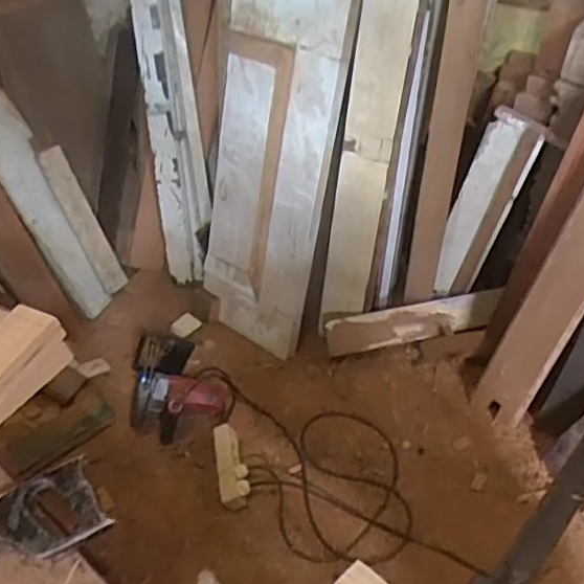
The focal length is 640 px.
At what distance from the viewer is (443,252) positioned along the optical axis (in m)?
1.74

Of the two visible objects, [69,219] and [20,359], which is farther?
[69,219]

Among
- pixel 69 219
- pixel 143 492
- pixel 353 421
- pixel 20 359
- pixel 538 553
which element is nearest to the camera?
pixel 538 553

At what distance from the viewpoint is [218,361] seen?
5.509ft

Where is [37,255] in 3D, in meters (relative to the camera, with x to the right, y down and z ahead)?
(-0.654, -0.092, 1.671)

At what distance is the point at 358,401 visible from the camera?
1598 mm

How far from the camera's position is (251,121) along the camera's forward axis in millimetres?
1492

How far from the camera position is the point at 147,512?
4.516 feet

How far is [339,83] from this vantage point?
1303 millimetres

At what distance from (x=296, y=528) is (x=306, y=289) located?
1.848 ft

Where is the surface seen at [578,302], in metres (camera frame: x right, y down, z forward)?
(0.641, 0.025, 1.413)

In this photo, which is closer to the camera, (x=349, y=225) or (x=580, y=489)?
(x=580, y=489)

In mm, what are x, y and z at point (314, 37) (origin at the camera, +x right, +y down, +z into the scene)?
(45, -507, 1291)

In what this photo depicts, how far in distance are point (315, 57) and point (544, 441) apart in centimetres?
102.5

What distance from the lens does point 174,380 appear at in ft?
5.03

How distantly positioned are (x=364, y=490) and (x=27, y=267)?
1.01 metres

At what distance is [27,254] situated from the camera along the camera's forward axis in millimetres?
1656

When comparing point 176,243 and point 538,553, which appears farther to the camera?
point 176,243

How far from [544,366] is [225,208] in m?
0.87

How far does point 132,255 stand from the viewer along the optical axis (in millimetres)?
1965

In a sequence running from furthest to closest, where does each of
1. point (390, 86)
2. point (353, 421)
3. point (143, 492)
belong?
point (353, 421)
point (143, 492)
point (390, 86)

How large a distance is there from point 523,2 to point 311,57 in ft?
1.86

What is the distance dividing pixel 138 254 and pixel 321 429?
821 mm
